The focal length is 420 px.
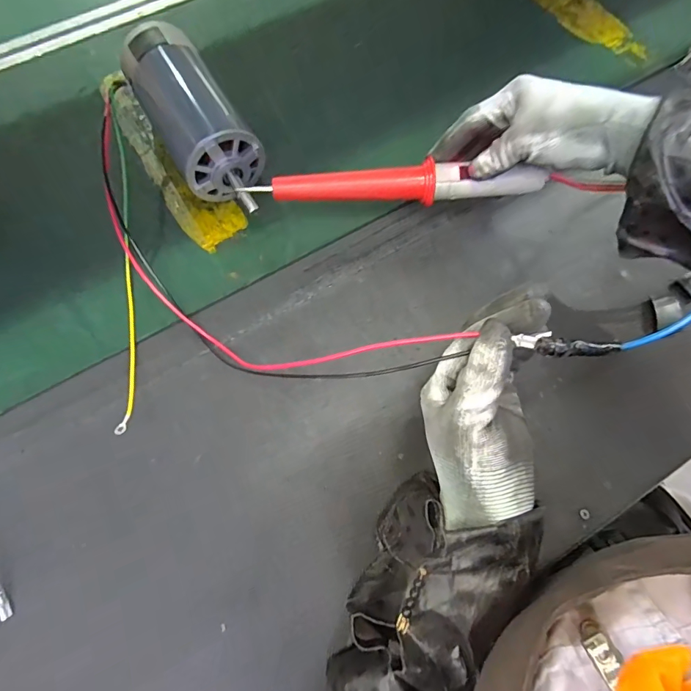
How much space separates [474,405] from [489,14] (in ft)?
1.85

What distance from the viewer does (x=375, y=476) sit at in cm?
35.2

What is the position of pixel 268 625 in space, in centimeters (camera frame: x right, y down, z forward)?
(-5.8, 21.0, 31.5)

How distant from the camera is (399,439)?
14.27 inches

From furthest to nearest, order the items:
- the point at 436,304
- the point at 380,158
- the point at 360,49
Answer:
1. the point at 360,49
2. the point at 380,158
3. the point at 436,304

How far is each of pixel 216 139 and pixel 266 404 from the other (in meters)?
0.24

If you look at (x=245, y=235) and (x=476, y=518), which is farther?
(x=245, y=235)

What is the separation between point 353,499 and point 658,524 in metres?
0.26

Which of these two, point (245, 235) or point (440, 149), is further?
point (245, 235)

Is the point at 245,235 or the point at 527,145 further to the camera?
the point at 245,235

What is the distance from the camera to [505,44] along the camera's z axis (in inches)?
20.65

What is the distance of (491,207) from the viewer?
0.44 metres

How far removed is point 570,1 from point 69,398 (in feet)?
2.49

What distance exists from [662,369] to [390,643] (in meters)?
0.34

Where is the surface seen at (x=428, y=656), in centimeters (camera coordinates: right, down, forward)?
(4.9, 18.4, 24.7)

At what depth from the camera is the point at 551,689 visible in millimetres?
190

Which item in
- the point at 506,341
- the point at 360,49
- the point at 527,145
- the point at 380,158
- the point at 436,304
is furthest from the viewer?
the point at 360,49

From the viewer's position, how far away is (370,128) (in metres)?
0.48

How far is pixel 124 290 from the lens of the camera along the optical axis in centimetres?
39.8

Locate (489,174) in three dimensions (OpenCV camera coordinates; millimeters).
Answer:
(126, -149, 367)

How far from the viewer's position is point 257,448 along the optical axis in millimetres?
353

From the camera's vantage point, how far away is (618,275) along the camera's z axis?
413mm

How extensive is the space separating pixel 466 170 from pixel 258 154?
0.20 meters
